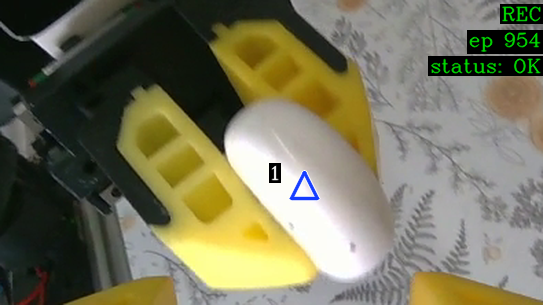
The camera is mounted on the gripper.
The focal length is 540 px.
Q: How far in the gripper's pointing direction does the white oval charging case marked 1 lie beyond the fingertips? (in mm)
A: ~29 mm.
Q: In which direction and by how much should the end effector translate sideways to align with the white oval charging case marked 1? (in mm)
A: Right: 3 mm.
